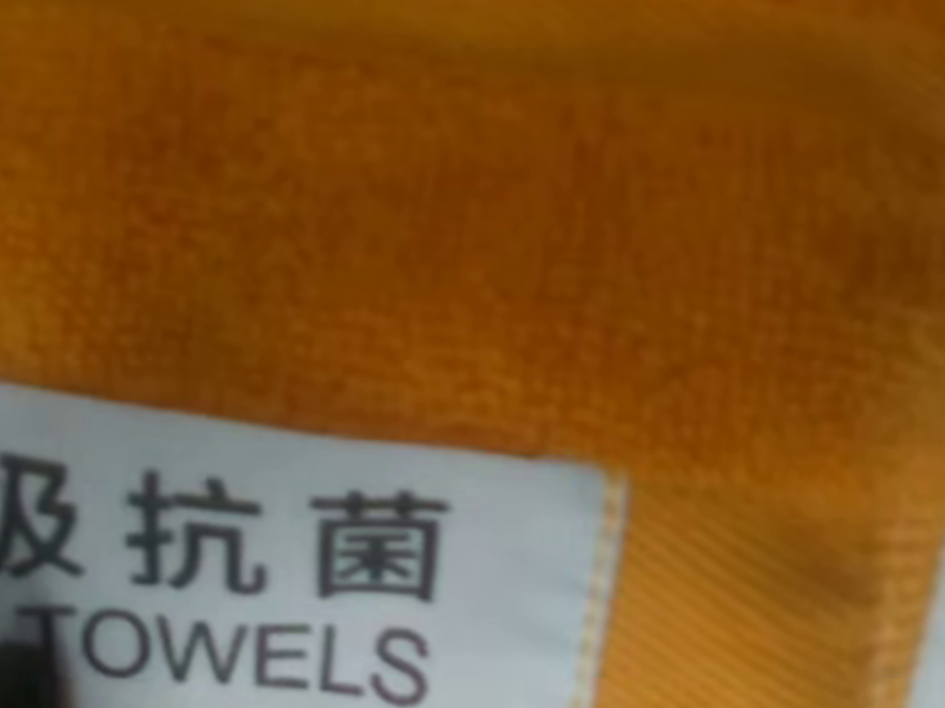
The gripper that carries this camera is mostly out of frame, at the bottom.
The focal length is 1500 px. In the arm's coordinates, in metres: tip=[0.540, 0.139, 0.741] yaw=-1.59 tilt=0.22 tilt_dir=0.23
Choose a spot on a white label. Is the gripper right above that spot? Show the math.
White label: at (232, 582)
Where the gripper would land: (540, 696)
Gap right in the picture ≈ -0.022 m
Gap up in the picture ≈ 0.014 m
Picture right, in the arm's axes = (cos(yaw), sin(yaw)) = (cos(-1.59), sin(-1.59)) = (-0.019, -1.000)
Picture up, in the arm's axes = (-sin(yaw), cos(yaw)) = (1.000, -0.019)
Move = gap right * picture right + gap up * picture up = -0.022 * (-0.019, -1.000) + 0.014 * (1.000, -0.019) = (0.014, 0.022) m
New position = tip + move = (0.540, 0.139) + (0.014, 0.022) = (0.554, 0.161) m
Distance to move = sqrt(0.014^2 + 0.022^2) = 0.026 m
Lined up (within 0.02 m)? 0.026 >= 0.02, so no
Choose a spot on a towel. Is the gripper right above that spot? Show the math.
Towel: at (570, 90)
Where the gripper would land: (540, 696)
Gap right in the picture ≈ 0.003 m
Gap up in the picture ≈ 0.049 m
Picture right, in the arm's axes = (cos(yaw), sin(yaw)) = (cos(-1.59), sin(-1.59)) = (-0.019, -1.000)
Picture up, in the arm's axes = (-sin(yaw), cos(yaw)) = (1.000, -0.019)
Move = gap right * picture right + gap up * picture up = 0.003 * (-0.019, -1.000) + 0.049 * (1.000, -0.019) = (0.049, -0.004) m
New position = tip + move = (0.540, 0.139) + (0.049, -0.004) = (0.589, 0.135) m
Distance to move = sqrt(0.049^2 + (-0.004)^2) = 0.049 m
Lined up (within 0.02 m)? 0.049 >= 0.02, so no
